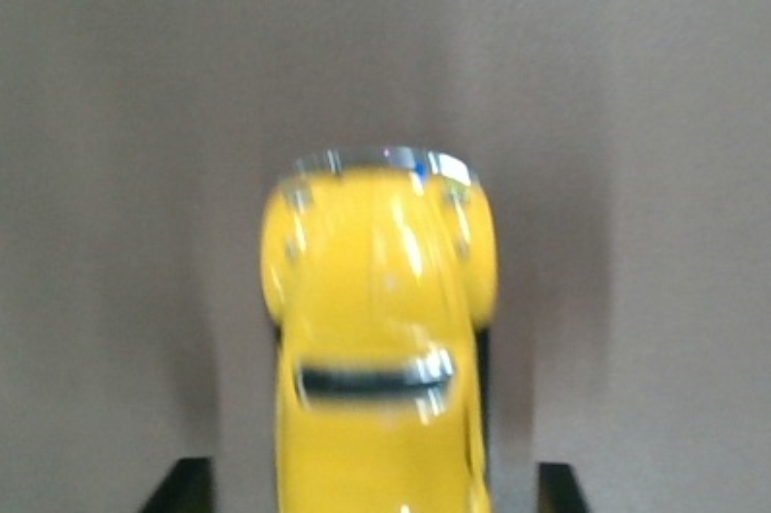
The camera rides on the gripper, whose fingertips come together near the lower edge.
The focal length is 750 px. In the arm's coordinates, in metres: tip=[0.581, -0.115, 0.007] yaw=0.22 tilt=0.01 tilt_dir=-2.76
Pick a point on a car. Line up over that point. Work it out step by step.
Car: at (380, 432)
Where the gripper would land: (379, 494)
Error right in the image ≈ 0.003 m
Error up in the image ≈ 0.027 m
Image right, in the arm's axes = (cos(yaw), sin(yaw)) = (cos(0.22), sin(0.22)) = (0.976, 0.218)
Image up, in the arm's axes = (-sin(yaw), cos(yaw)) = (-0.218, 0.976)
Move = error right × image right + error up × image up = 0.003 × (0.976, 0.218) + 0.027 × (-0.218, 0.976) = (-0.003, 0.027) m
Goal = tip + move = (0.581, -0.115) + (-0.003, 0.027) = (0.578, -0.088) m
Length of the move = √((-0.003)² + 0.027²) = 0.027 m
Lined up before moving (within 0.02 m)? 0.027 ≥ 0.02, so no
